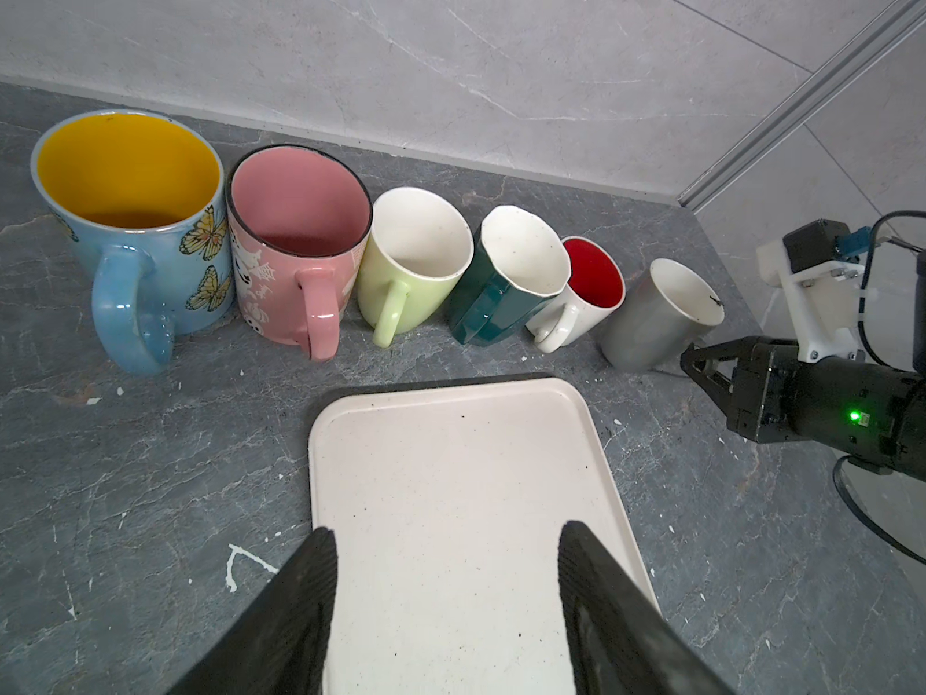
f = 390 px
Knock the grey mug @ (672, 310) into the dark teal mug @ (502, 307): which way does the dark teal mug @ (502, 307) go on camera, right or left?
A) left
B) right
A
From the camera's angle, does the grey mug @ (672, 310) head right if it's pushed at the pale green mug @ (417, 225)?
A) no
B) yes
A
